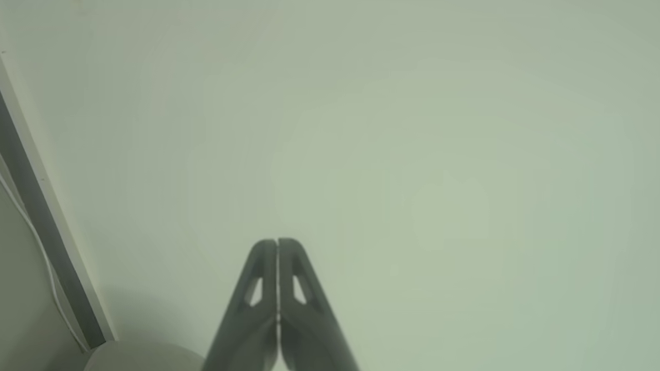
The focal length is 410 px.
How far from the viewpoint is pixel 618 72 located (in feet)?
2.11

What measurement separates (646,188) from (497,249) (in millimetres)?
257

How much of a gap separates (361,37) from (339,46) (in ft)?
0.11

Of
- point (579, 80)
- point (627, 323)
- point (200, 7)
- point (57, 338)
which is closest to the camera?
point (200, 7)

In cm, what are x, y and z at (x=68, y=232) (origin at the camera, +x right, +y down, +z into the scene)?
(-49.4, 8.6, 71.4)

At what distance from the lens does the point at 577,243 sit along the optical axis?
30.63 inches

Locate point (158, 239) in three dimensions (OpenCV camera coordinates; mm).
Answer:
(-324, 102, 738)

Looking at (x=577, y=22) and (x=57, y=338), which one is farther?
(x=57, y=338)

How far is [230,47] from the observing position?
1.952 feet

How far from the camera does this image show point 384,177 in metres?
0.70

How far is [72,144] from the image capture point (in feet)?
2.12

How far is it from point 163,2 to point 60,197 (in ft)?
1.30

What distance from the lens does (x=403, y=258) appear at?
0.78 m

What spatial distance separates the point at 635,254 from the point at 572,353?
260 millimetres

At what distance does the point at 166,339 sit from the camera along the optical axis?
862 mm

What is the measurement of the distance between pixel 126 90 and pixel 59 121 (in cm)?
13.3

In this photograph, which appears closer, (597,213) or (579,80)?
(579,80)

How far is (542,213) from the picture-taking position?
0.75 metres

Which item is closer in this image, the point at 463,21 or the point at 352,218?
the point at 463,21

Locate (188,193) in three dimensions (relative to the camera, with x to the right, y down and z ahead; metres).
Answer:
(-0.248, 0.014, 0.698)

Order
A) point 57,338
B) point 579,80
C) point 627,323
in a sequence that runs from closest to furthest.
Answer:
point 579,80
point 57,338
point 627,323

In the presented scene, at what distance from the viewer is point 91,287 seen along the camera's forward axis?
2.561ft

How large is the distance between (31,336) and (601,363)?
1.17 metres
